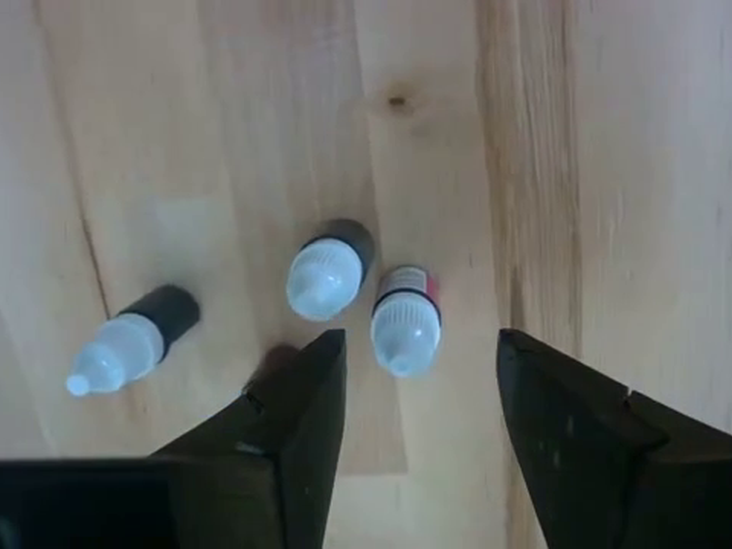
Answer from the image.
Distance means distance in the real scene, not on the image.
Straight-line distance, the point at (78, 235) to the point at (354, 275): 9.9 cm.
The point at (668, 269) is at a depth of 14.3 cm.
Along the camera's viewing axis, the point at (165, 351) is 14.5 cm out.
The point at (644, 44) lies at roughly 12.7 cm from the camera.
